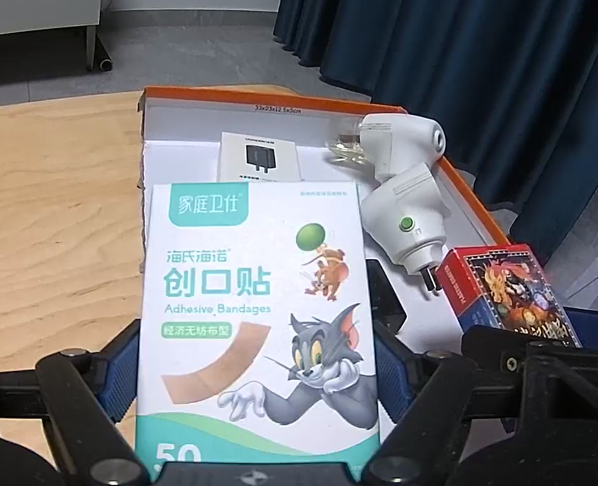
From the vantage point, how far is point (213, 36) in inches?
63.37

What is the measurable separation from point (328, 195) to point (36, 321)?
0.580ft

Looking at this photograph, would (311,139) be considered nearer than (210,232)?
No

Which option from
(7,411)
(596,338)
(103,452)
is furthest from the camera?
(596,338)

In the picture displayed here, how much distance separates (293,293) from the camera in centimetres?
13.8

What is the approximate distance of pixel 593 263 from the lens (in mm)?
1147

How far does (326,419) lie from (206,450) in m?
0.034

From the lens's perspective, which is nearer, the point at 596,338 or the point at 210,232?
the point at 210,232

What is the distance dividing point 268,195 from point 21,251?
7.55 inches

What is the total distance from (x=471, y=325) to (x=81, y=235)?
232 millimetres

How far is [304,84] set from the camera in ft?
4.850

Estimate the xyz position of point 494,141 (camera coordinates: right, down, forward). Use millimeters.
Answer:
(507, -253, 1130)

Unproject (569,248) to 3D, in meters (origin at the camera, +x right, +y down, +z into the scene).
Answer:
(0.754, 0.021, 1.166)

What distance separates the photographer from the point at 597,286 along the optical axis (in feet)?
3.510

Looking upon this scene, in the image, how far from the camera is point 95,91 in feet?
3.790

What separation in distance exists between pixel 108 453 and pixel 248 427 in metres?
0.061

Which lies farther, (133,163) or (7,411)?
(133,163)

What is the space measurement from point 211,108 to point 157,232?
243 millimetres

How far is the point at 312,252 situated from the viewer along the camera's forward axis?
0.474 ft

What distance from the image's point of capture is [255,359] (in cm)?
12.9

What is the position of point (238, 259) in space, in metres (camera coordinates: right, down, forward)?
(-0.018, 0.005, 0.141)

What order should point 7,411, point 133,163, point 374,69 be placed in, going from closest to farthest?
point 7,411
point 133,163
point 374,69

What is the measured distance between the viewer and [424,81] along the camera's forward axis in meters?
1.240
